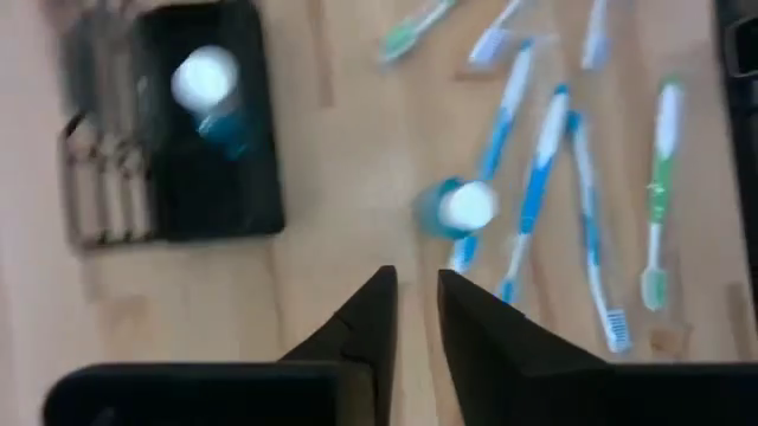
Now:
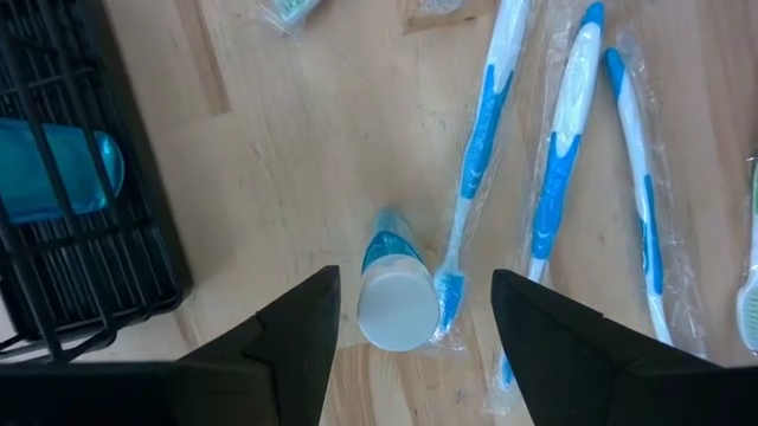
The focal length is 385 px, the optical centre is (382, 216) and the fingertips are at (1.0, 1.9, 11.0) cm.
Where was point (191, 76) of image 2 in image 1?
[312, 80]
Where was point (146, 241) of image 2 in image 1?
[265, 183]
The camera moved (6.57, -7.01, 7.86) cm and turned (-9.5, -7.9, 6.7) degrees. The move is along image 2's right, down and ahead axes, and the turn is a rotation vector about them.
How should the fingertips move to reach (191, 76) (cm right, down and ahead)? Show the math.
Match in image 1: (312, 80)
Lens distortion: small
With the camera's turn undone = (312, 80) rotated by (9.5, 7.9, -6.7) degrees = (343, 13)
Shift in x = 343 - 191 = 152 px
Pixels from centre = 343 - 382 = -39 px
Depth = (focal length * move right - pixels from centre * move ahead) / shift = (385 * 6.57 - (-39) * 7.86) / 152 = (2529.45 - (-306.54)) / 152 = 2835.99 / 152 = 18.7 cm
Right of the camera: about -9.4 cm
Down from the camera: about -6.9 cm
Offset = (right, down, depth) - fingertips = (-9.4, -6.9, 18.7) - (1.0, 1.9, 11.0) = (-10.4, -8.8, 7.7) cm
Would the fingertips close on that exact spot? no
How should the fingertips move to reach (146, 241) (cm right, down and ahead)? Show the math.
Match in image 1: (265, 183)
Lens distortion: small
With the camera's turn undone = (265, 183) rotated by (9.5, 7.9, -6.7) degrees = (312, 130)
Shift in x = 312 - 146 = 166 px
Pixels from centre = 312 - 382 = -70 px
Depth = (focal length * move right - pixels from centre * move ahead) / shift = (385 * 6.57 - (-70) * 7.86) / 166 = (2529.45 - (-550.2)) / 166 = 3079.65 / 166 = 18.6 cm
Right of the camera = (x - centre x) * depth / focal length = (146 - 382) * 18.6 / 385 = -11.4 cm
Down from the camera = (y - centre y) * depth / focal length = (241 - 216) * 18.6 / 385 = 1.2 cm
Offset = (right, down, depth) - fingertips = (-11.4, 1.2, 18.6) - (1.0, 1.9, 11.0) = (-12.4, -0.7, 7.6) cm
Would the fingertips close on that exact spot? no
